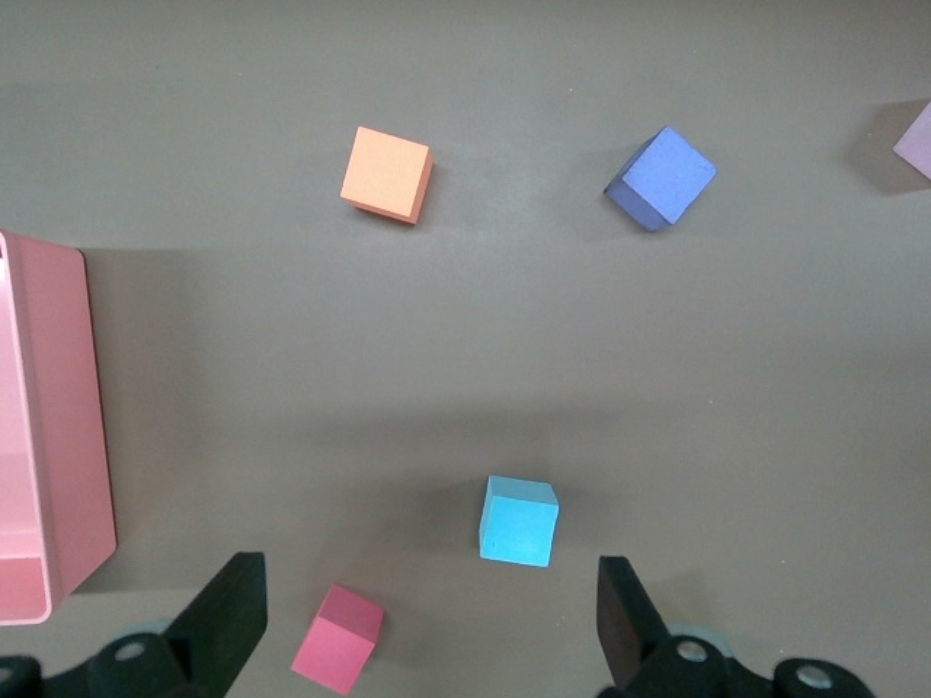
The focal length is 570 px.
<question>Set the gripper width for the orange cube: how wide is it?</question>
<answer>Around 63 millimetres</answer>
